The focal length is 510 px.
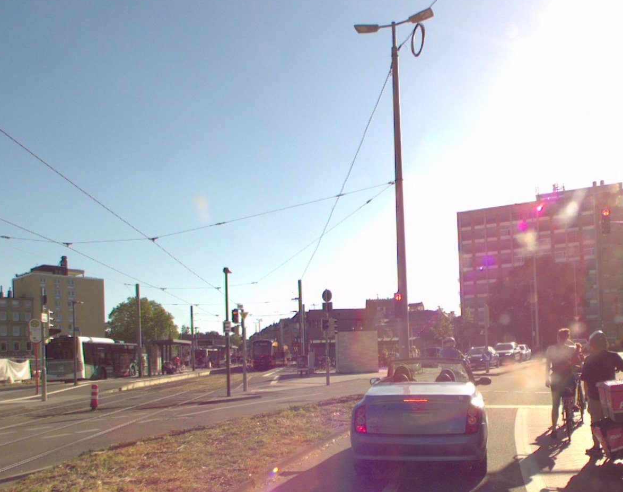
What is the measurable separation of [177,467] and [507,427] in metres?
5.77

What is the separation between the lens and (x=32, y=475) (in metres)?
6.59

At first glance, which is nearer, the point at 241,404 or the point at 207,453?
the point at 207,453

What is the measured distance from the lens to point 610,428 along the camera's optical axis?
17.3 feet

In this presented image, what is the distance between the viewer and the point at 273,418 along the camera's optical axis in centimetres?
1007

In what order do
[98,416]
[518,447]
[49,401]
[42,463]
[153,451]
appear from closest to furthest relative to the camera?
[518,447] → [153,451] → [42,463] → [98,416] → [49,401]

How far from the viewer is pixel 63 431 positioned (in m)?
12.3

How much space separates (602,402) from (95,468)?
6.53m

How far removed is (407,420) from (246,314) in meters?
17.5

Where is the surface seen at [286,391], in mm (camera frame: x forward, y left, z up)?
(21408, 956, -5999)

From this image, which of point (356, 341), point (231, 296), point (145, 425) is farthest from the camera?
point (356, 341)

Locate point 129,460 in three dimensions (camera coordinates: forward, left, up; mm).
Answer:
(7072, 2414, -2869)

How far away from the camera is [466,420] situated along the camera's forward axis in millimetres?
5734

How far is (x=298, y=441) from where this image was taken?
303 inches

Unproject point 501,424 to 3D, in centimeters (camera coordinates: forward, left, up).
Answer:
(918, -372, -339)

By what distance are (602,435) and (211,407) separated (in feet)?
42.2

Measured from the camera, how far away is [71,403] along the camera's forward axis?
69.4ft

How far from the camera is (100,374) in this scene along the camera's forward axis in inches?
1553

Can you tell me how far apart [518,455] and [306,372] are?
28617 mm

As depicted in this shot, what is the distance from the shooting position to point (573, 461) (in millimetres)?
5882

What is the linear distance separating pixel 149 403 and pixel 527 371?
18965 mm

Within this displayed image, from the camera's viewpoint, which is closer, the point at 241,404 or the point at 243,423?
the point at 243,423

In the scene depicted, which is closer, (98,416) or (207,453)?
(207,453)
